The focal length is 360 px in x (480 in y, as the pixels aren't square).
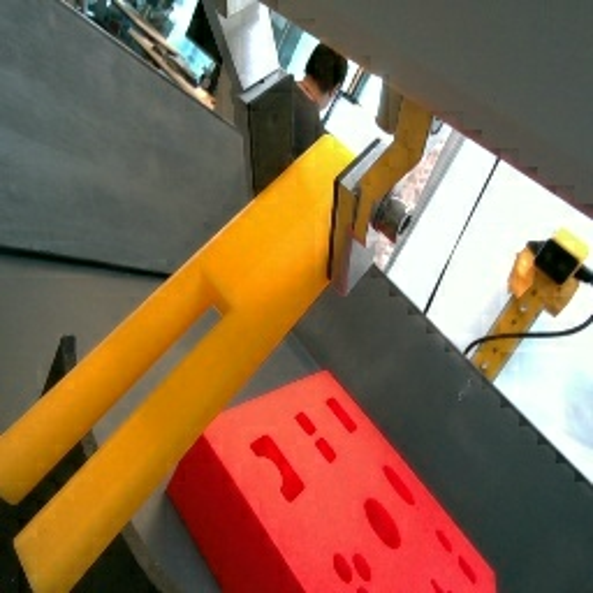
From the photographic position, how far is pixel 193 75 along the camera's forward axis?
3.717 meters

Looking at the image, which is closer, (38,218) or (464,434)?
(38,218)

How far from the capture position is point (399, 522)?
310 mm

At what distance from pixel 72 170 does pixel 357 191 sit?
357 millimetres

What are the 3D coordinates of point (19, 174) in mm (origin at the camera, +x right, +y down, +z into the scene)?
(-241, -82, 320)

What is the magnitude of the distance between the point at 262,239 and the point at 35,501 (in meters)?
0.163

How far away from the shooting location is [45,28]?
355mm

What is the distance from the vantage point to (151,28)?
3.769 meters

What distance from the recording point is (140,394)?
30.0 centimetres

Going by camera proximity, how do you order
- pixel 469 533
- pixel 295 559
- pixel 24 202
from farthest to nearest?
pixel 469 533
pixel 24 202
pixel 295 559

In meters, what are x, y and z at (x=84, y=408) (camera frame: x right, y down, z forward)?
(-0.063, 0.026, 0.110)

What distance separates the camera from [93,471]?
0.329 ft

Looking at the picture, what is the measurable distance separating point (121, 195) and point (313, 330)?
313 mm

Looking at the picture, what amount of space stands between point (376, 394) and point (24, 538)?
0.479 metres

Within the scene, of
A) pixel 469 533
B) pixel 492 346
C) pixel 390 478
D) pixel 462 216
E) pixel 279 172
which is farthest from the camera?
pixel 462 216

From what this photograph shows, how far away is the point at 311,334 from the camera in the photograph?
0.579 meters

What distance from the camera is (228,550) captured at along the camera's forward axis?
227mm

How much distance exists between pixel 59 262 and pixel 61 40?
0.573 feet

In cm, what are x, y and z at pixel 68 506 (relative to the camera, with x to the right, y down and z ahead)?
(-6.0, 4.2, 9.7)

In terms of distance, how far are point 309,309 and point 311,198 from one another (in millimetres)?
454

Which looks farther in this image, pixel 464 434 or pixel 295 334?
pixel 295 334

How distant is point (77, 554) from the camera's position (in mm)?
95
